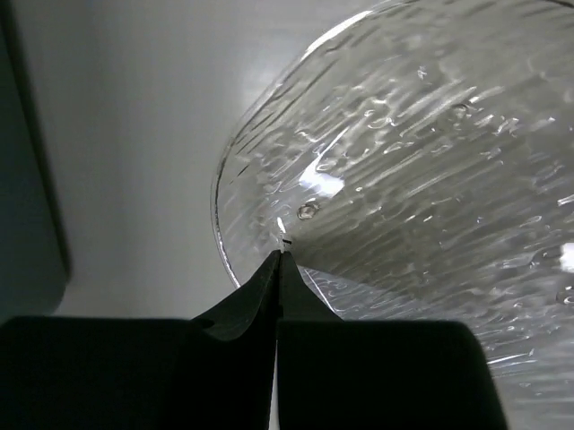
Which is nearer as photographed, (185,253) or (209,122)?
(209,122)

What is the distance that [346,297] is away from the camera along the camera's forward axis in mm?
147

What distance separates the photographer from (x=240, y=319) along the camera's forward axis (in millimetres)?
77

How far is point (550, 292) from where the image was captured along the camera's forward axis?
0.12 meters

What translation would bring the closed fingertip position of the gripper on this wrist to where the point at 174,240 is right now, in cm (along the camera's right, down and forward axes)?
(-5.4, -0.5, 2.7)

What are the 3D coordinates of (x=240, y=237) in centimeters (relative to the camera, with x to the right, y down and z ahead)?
(-2.4, 1.1, 15.8)

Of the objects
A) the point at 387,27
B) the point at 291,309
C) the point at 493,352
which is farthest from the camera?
the point at 493,352

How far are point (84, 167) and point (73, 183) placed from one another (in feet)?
0.05

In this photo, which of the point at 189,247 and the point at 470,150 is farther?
the point at 189,247

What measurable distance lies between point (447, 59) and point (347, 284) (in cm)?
8.9

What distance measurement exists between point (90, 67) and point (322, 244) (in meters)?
0.13

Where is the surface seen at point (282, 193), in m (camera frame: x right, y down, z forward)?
(-0.005, -0.007, 0.142)

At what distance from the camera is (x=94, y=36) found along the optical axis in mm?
151

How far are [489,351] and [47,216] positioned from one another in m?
0.23

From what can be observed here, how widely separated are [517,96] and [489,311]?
7.5 centimetres

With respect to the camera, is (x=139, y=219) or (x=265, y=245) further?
(x=139, y=219)

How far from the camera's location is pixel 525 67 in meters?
0.10

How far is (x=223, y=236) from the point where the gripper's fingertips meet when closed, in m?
0.03

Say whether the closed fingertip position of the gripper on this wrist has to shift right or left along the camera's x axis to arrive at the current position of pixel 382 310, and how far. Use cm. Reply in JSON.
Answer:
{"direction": "right", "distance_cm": 4.1}

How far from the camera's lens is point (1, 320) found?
0.18 metres

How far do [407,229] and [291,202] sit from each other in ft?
0.15

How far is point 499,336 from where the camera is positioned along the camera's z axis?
0.424ft

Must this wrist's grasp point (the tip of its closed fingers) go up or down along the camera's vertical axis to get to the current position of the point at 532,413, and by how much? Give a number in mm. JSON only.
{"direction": "down", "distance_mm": 58}

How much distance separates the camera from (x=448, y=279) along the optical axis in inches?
5.09

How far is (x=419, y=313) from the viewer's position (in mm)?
138

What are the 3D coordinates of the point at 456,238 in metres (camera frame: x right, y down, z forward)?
(0.057, 0.009, 0.124)

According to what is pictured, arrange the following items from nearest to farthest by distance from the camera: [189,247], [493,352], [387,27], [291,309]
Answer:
[291,309] → [387,27] → [493,352] → [189,247]
